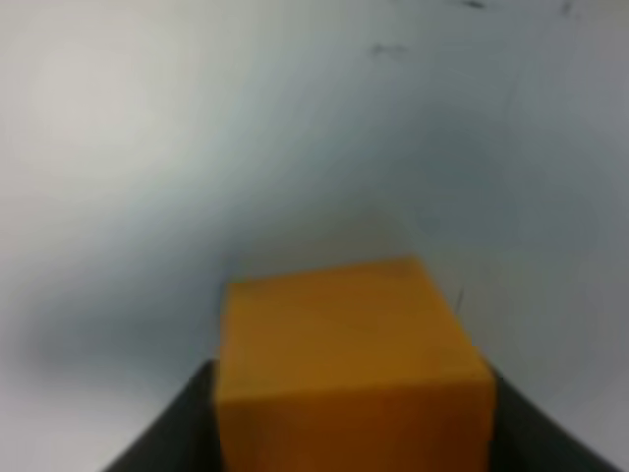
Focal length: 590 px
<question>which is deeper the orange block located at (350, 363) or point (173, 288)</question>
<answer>The more distant is point (173, 288).</answer>
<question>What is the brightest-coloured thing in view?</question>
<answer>an orange block</answer>
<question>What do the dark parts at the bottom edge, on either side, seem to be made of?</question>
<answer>They look like black plastic or rubber, though the blur makes it hard to be certain.</answer>
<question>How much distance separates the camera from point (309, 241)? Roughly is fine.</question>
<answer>That's 12 cm.</answer>
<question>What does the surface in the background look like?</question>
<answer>pale grey with a few dark marks</answer>
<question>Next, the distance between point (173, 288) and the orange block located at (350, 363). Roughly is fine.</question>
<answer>approx 4 cm</answer>
